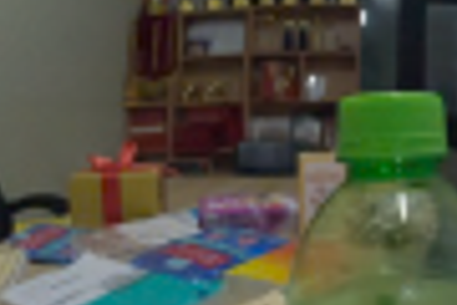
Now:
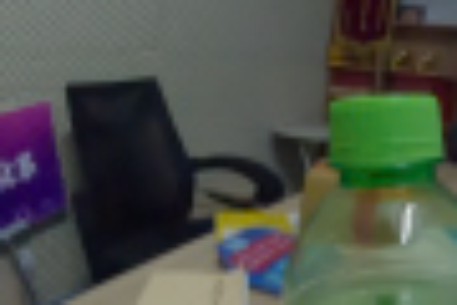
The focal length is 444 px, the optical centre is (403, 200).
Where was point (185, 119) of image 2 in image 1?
[2, 170]
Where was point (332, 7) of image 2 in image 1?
[126, 49]
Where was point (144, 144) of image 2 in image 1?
out of view
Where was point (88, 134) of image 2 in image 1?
out of view
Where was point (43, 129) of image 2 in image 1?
out of view
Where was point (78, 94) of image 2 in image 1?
out of view
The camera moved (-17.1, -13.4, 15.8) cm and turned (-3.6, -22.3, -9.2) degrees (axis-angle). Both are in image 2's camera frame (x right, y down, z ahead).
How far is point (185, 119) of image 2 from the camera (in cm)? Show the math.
In image 1: (2, 170)
Lens distortion: too large to triangulate
Depth: about 187.0 cm
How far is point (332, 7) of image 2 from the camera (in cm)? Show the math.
In image 1: (126, 49)
Lens distortion: too large to triangulate
Depth: about 291.1 cm
